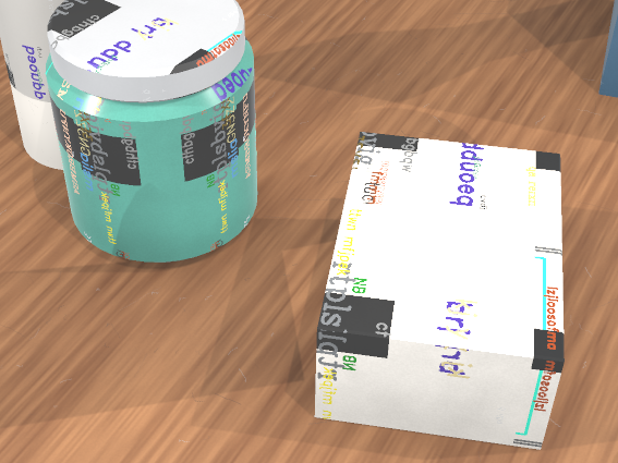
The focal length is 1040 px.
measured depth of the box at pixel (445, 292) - 37.6 centimeters.
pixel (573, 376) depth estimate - 41.4 centimeters.
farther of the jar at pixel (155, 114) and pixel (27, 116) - Pixel (27, 116).
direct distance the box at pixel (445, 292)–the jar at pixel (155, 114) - 12.9 centimeters.
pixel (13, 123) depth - 53.2 centimeters.
